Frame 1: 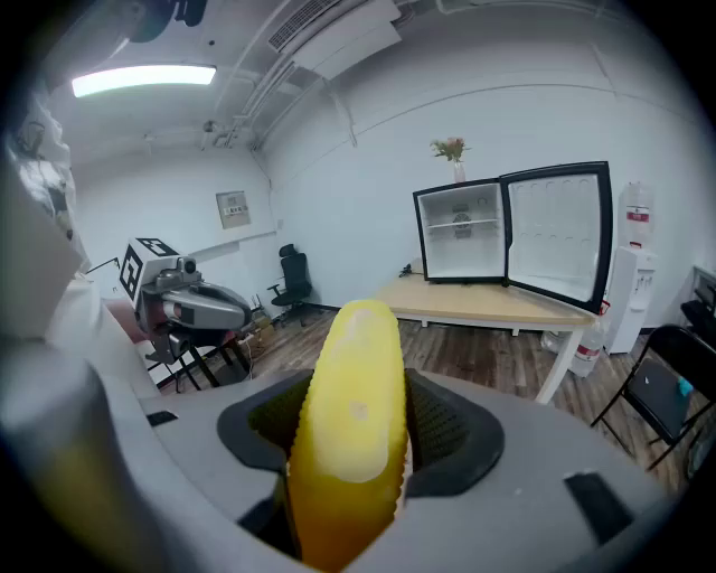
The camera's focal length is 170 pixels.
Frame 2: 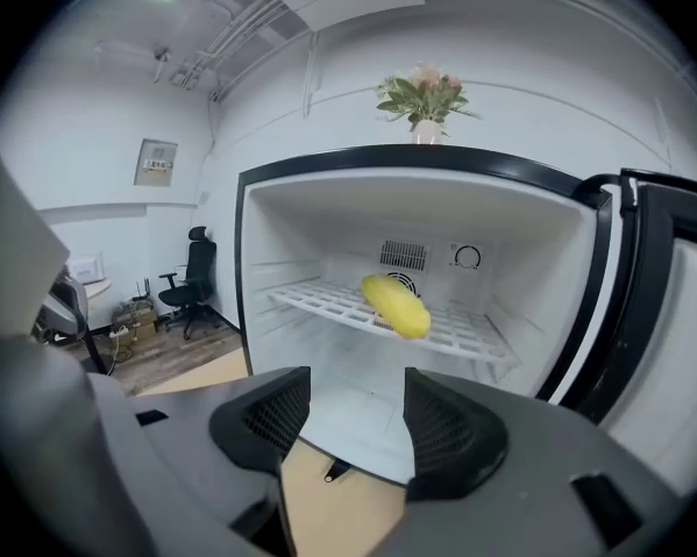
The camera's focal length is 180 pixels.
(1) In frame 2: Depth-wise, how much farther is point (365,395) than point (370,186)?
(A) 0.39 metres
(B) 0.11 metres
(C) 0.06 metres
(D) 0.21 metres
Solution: D
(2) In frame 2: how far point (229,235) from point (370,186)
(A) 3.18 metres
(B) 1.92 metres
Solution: B
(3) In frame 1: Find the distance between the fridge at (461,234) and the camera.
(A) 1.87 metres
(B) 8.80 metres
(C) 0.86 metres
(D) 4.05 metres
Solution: C
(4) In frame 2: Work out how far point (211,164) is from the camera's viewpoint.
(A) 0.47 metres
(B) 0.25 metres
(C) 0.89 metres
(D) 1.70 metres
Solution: D
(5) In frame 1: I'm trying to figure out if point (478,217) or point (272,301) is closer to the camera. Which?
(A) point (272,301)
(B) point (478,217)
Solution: B
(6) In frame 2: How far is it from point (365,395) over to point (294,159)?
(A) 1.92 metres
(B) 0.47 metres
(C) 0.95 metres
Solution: B
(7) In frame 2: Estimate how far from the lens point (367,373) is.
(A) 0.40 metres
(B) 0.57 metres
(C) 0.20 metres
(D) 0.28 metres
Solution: A
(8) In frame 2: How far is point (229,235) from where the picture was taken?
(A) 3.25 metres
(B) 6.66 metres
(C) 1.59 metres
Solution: C
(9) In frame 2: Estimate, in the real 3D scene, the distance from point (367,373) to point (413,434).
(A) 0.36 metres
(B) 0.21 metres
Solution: A
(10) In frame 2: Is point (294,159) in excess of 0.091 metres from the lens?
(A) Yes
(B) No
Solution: A
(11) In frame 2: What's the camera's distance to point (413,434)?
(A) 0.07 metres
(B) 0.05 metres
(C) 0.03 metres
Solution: A
